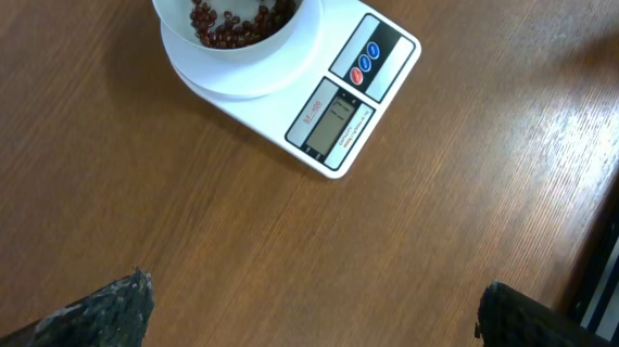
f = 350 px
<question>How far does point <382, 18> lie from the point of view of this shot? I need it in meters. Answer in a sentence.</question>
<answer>In camera coordinates, point <382, 18> has a depth of 0.32 meters.</answer>
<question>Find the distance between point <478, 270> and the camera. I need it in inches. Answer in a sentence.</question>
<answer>In camera coordinates, point <478, 270> has a depth of 12 inches.</answer>
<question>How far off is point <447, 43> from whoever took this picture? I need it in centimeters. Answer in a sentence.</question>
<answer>Along the camera's viewing axis, point <447, 43> is 34 centimeters out.</answer>
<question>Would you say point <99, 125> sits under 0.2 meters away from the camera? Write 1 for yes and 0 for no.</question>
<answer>0</answer>
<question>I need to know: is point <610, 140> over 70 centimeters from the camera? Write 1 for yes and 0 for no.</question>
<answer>0</answer>
